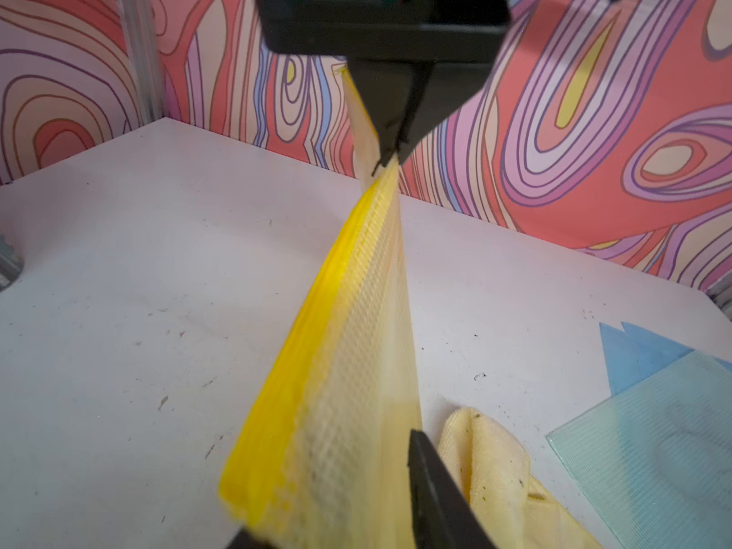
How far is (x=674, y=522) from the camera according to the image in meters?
0.273

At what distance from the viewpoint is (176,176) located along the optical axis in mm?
473

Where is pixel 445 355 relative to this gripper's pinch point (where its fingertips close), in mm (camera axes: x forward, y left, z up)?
(255, -85, -35)

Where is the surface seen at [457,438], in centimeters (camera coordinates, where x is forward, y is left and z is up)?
(25.1, -7.5, -12.5)

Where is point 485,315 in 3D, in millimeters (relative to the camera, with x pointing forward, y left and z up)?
(411, -159, -52)

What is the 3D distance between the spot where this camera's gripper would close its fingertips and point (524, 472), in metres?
0.192

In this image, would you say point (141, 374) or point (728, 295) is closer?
point (141, 374)

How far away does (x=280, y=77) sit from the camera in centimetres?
56.4

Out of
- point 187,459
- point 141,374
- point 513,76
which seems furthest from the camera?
point 513,76

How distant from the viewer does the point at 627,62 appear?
0.471m

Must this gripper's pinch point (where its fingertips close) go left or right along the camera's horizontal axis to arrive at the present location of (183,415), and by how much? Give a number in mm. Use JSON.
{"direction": "left", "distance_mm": 152}

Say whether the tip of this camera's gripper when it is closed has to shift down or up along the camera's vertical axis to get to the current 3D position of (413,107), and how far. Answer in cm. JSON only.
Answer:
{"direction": "up", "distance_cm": 10.7}

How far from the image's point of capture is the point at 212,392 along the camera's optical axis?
26.4 centimetres

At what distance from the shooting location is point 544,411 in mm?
326

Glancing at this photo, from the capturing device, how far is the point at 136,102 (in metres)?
0.589

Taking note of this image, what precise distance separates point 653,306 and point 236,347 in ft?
2.160

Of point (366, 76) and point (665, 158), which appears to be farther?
point (665, 158)

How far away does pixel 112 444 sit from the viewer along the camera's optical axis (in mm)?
222

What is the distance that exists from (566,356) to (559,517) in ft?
0.648

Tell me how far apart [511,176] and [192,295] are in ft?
1.864

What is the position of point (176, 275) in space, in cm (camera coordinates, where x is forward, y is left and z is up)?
(34.2, 21.1, -0.1)

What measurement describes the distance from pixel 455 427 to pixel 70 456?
0.284 m

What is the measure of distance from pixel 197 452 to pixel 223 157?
1.526ft

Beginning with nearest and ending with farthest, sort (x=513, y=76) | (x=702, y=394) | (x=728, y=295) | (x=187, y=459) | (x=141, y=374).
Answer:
1. (x=187, y=459)
2. (x=141, y=374)
3. (x=702, y=394)
4. (x=513, y=76)
5. (x=728, y=295)

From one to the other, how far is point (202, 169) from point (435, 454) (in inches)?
21.44

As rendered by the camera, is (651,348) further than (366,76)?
Yes

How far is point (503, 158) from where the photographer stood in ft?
1.885
